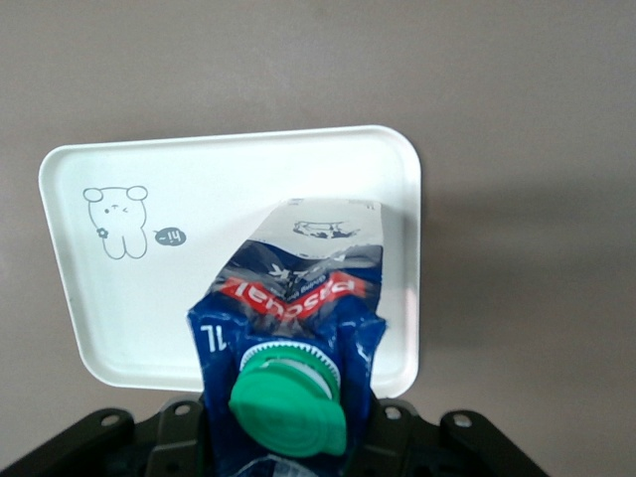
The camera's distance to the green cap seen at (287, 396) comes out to 10 centimetres.
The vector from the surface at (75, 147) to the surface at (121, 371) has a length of 20 centimetres.
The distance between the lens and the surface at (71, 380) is 38 centimetres.
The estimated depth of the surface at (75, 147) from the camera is 31 centimetres.
